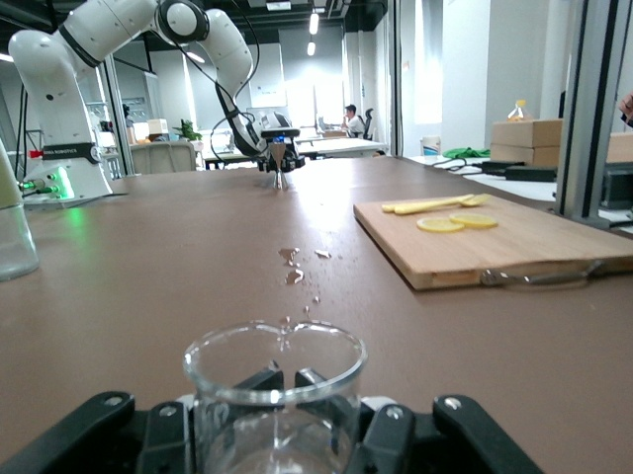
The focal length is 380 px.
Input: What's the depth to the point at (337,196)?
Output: 84.3 cm.
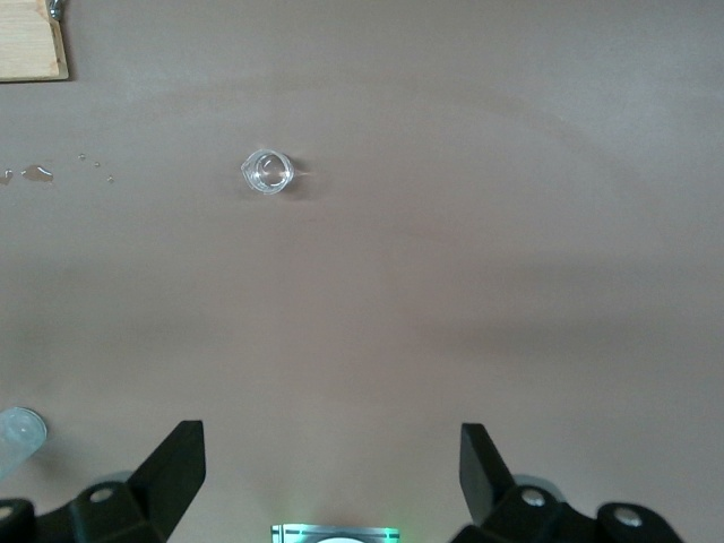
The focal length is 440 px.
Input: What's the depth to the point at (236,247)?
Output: 55.9 cm.
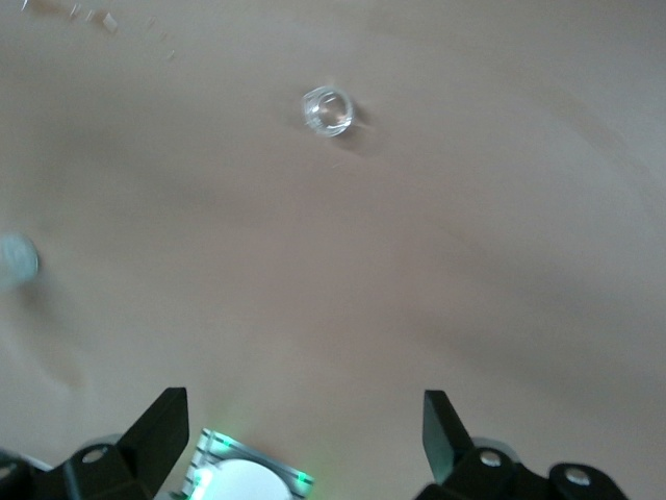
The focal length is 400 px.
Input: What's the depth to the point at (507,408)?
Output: 54.1 cm.
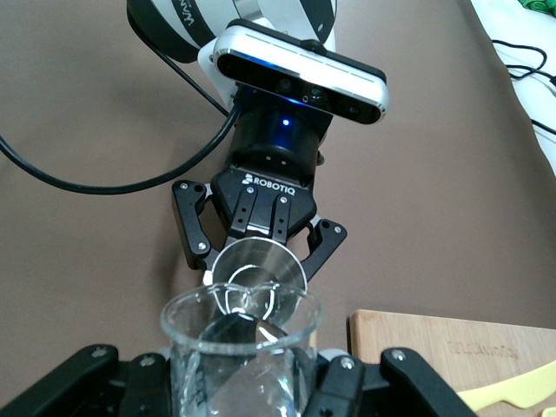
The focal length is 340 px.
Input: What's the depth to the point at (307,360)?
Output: 10.7 cm.
